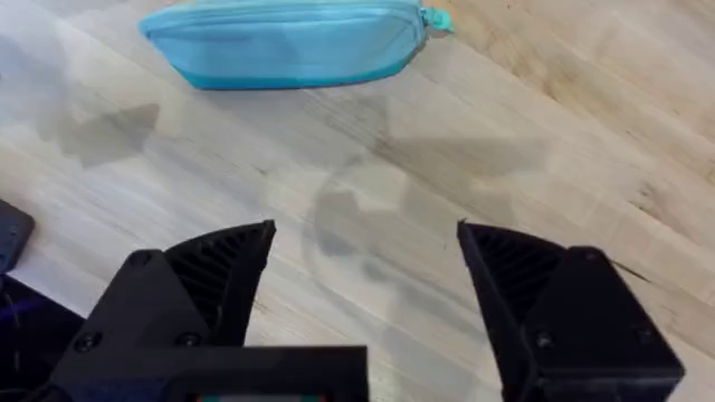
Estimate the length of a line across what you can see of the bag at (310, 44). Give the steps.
Real span ≈ 23.3 cm
Endpoints: (154, 44), (420, 44)
Apparent span = 420 − 154 = 266 px
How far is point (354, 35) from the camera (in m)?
0.325
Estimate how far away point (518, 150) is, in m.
0.407
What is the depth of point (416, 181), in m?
0.413
